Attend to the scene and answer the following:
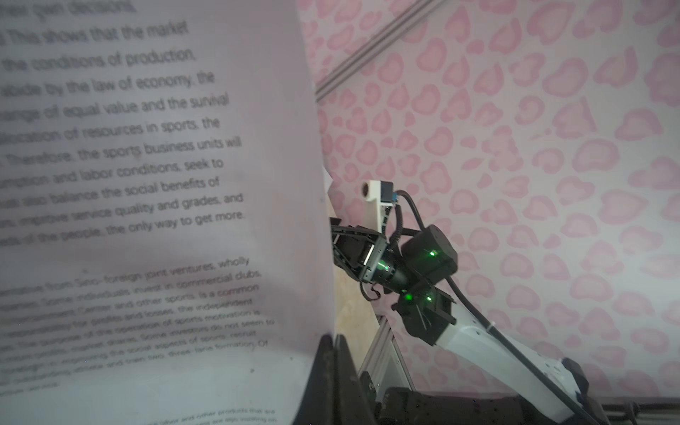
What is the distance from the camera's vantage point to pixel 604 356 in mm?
574

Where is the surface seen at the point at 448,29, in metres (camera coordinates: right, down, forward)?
(0.284, -0.417, 0.580)

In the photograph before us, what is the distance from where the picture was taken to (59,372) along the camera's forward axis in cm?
9.2

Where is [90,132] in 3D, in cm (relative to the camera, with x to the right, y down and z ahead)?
(-7.4, -2.3, 7.3)

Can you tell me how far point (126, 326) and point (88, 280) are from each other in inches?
0.86

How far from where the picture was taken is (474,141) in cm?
60.9

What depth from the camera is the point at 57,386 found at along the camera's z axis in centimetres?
9.4

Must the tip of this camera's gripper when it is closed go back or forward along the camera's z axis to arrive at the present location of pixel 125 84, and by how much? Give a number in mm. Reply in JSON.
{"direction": "back", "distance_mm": 24}

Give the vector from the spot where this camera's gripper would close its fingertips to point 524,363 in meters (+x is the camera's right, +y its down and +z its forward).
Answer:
(0.267, 0.146, 0.236)

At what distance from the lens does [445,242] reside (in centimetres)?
35.5

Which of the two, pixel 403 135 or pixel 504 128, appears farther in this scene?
pixel 403 135

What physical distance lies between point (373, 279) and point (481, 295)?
0.494m

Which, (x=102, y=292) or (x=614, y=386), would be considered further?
(x=614, y=386)

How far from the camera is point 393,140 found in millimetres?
698

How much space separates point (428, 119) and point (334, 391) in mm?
694

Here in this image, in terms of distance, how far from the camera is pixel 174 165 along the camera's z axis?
79 millimetres

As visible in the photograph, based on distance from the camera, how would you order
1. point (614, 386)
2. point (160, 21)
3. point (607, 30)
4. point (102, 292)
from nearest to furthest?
point (160, 21) → point (102, 292) → point (607, 30) → point (614, 386)

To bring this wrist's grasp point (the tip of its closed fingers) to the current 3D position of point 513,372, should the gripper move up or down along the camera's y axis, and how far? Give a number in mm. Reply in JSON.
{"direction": "down", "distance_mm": 159}

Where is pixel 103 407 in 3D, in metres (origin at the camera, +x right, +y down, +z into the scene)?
(-0.099, 0.079, 0.103)

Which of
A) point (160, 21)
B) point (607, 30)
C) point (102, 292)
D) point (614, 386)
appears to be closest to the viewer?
point (160, 21)

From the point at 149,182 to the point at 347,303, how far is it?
25.76 inches

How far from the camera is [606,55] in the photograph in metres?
0.477

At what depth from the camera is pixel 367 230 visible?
316mm

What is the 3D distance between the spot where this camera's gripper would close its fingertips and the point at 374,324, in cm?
72.9

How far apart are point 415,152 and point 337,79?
30.6cm

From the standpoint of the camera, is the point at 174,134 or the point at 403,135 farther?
the point at 403,135

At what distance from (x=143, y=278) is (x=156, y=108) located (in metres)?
0.059
